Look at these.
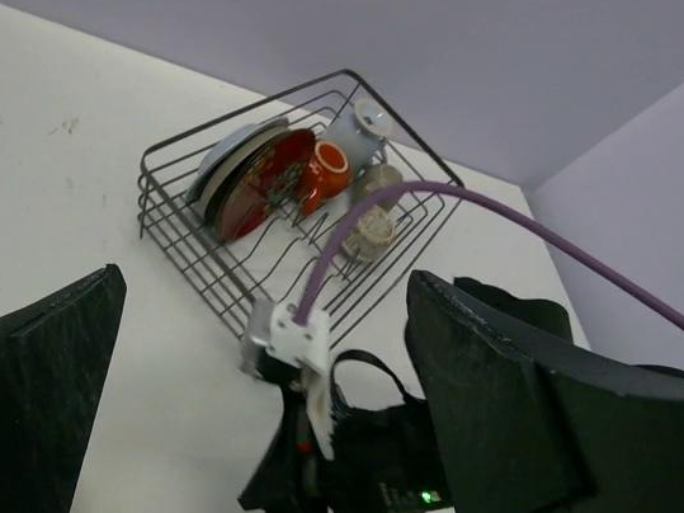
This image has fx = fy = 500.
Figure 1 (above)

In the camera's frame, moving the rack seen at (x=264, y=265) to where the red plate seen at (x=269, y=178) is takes 0.007 m to the right, 0.103 m up and 0.022 m back.
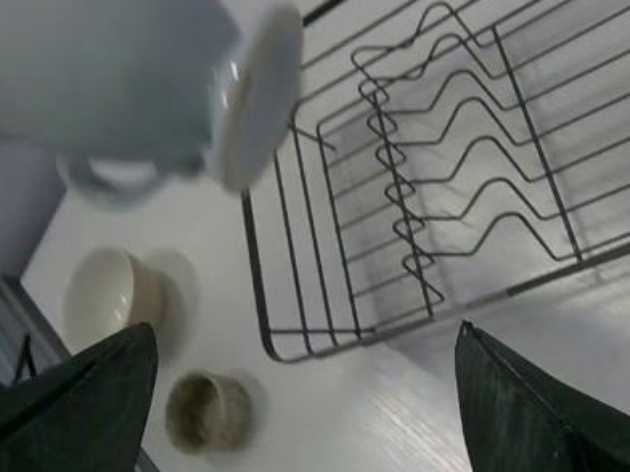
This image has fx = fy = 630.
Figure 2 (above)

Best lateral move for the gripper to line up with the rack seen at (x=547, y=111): right.
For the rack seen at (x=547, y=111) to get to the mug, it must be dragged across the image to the left.
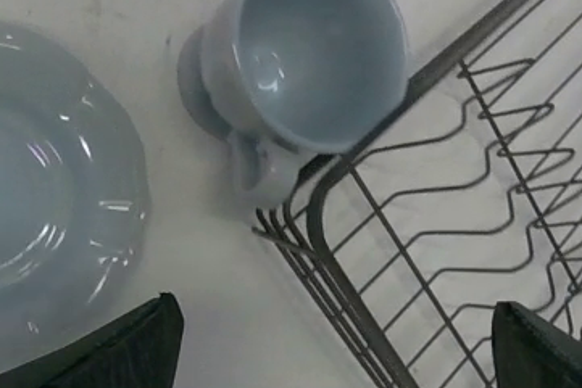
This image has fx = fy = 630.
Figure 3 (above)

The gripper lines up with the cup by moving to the left.
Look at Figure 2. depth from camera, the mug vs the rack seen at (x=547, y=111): closer
